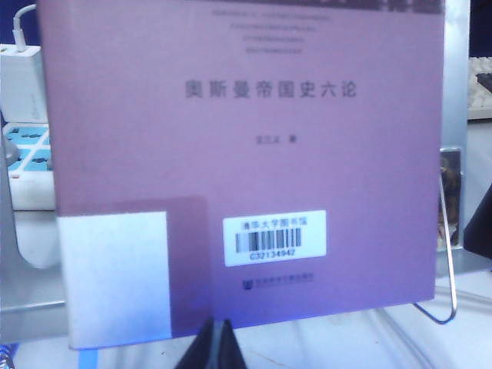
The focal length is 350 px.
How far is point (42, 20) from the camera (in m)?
0.107
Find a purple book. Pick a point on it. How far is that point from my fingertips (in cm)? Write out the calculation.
Where the fingertips would meet: pixel (218, 325), depth ≈ 9.5 cm
Purple book: pixel (246, 154), depth ≈ 12.7 cm
Ahead = object depth − fingertip depth = 12.7 − 9.5 = 3.2 cm
Right of the fingertips ≈ 0.7 cm
Down from the fingertips ≈ -4.9 cm
Distance = √(ahead² + right² + down²) = √(3.2² + 0.7² + (-4.9)²) = 5.9 cm
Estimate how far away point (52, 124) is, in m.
0.112
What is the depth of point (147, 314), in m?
0.125
